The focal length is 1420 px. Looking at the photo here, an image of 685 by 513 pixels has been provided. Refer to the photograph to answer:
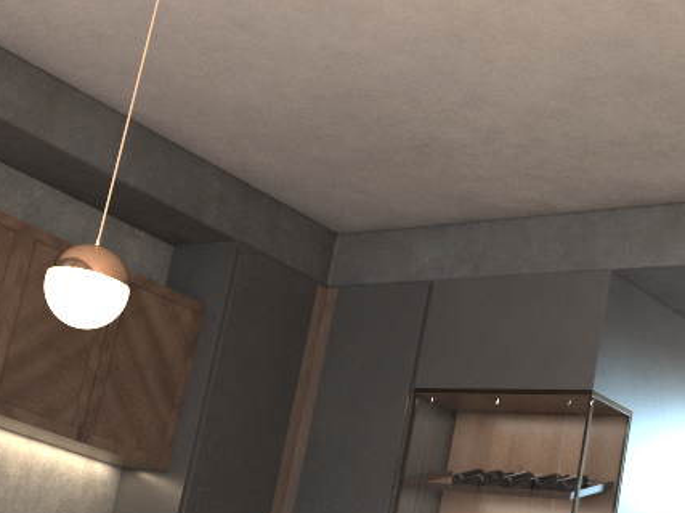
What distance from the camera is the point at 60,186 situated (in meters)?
6.83

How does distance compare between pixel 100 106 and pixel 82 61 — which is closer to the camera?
pixel 82 61

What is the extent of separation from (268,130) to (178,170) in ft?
2.02

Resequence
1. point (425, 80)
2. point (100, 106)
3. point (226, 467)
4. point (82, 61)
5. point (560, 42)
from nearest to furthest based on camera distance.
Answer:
point (560, 42)
point (425, 80)
point (82, 61)
point (100, 106)
point (226, 467)

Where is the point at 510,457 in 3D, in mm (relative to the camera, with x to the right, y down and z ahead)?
(762, 915, 6453)

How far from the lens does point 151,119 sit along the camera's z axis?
260 inches

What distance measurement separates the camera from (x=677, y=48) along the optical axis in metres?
5.04

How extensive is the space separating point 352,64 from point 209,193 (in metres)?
1.57

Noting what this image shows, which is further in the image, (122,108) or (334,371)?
(334,371)

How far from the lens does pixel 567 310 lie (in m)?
6.53

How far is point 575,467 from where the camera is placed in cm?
622

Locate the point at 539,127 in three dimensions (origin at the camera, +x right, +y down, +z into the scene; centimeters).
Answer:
(80, -52, 587)

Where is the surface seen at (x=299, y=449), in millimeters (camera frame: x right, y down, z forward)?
(-225, 999, 7276)

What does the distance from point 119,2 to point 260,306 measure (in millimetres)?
2137

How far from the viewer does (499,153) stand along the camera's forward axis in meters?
6.21

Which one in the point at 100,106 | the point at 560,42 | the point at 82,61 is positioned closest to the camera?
the point at 560,42

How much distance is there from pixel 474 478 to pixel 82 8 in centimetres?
275

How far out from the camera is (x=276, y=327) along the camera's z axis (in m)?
7.25

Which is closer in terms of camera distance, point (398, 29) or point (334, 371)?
point (398, 29)

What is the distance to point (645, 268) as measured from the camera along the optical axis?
635 cm

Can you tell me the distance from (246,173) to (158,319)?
33.6 inches

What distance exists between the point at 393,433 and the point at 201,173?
5.19 feet

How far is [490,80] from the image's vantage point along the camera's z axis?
555 cm
